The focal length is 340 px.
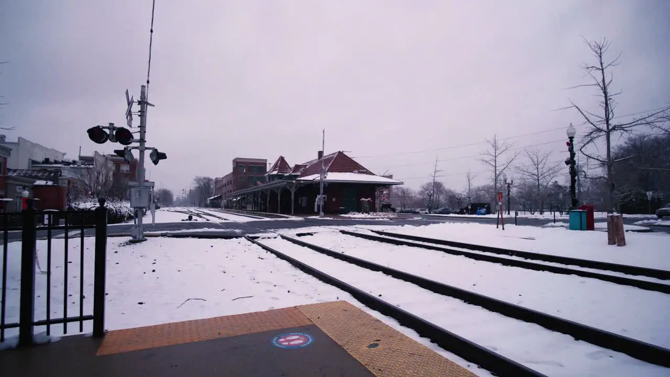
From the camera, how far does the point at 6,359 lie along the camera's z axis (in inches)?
120

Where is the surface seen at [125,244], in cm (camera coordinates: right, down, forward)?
(-656, 175, 1059)

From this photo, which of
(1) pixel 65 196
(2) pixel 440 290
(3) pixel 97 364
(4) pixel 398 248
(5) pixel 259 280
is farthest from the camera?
(1) pixel 65 196

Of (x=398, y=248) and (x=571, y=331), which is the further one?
(x=398, y=248)

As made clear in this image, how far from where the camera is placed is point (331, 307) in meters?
4.75

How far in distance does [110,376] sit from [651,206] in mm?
53929

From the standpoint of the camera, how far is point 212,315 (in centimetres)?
449

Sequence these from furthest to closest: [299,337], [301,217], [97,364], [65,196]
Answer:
[65,196] > [301,217] > [299,337] > [97,364]

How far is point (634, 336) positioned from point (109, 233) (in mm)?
16070

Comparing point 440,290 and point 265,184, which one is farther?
point 265,184

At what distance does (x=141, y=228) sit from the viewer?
11.0 meters

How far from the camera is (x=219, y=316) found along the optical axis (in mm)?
4410

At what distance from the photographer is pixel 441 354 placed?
10.8ft

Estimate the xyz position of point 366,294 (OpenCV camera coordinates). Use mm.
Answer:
(480, 1600, 5133)

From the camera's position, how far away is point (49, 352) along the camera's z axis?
320 centimetres

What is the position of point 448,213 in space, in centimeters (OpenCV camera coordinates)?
(1605, 352, 4791)

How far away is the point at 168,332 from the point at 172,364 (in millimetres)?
885

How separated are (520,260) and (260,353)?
20.8ft

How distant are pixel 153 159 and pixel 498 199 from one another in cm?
1335

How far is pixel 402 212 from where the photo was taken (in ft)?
192

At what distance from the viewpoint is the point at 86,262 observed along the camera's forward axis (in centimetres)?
761

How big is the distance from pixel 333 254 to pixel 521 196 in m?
65.6

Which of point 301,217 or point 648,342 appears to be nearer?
point 648,342
